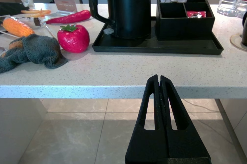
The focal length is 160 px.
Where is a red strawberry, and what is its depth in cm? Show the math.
Location: (73, 38)
Edges: (73, 25), (74, 53)
Size in pixels = √((74 − 73)² + (53 − 25)²) = 28 px
Real size ≈ 7.2 cm
Distance from the camera = focal length × real size / size in pixels = 160 × 7.2 / 28 = 41.1 cm
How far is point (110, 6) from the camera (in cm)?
45.8
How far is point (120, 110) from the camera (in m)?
1.478
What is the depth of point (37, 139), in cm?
128.3
